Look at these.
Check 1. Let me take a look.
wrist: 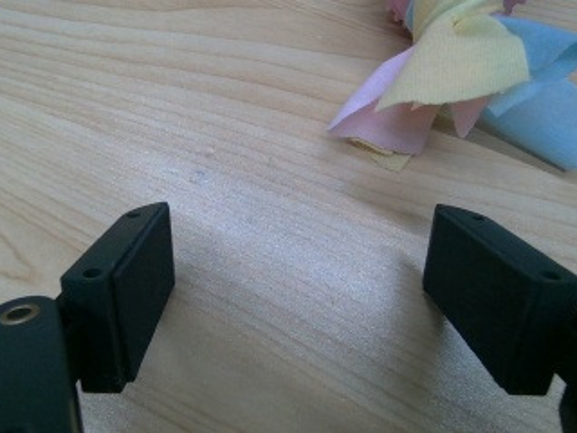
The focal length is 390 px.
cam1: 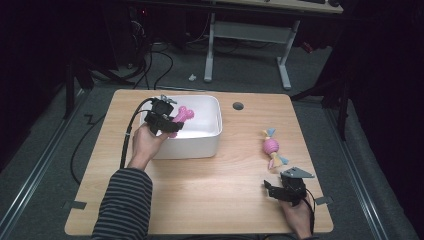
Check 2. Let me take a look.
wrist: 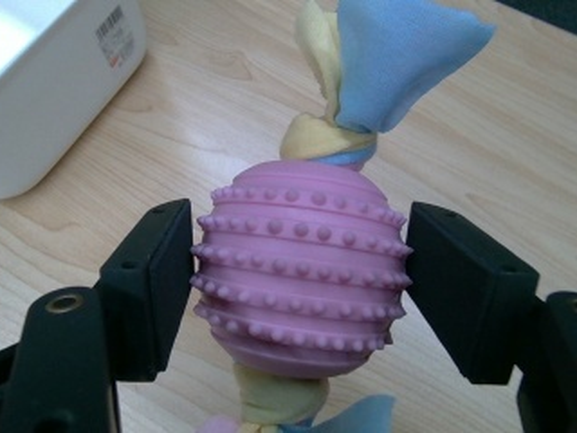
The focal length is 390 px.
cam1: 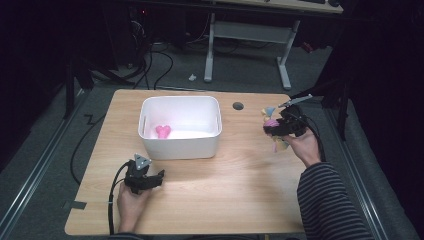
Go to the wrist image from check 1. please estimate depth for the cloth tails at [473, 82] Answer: approximately 9.2 cm
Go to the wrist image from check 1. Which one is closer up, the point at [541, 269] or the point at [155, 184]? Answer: the point at [541, 269]
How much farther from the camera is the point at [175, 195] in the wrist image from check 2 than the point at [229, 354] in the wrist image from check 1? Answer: 16.1 cm
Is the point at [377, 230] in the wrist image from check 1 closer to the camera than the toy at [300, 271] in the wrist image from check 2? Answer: nope
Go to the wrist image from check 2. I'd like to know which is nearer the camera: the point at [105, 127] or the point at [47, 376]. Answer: the point at [47, 376]
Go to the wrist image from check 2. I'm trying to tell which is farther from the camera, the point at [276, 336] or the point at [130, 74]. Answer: the point at [130, 74]
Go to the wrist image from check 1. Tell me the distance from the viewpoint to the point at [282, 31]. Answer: approximately 15.4 cm
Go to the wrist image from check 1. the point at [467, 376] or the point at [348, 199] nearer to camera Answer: the point at [467, 376]
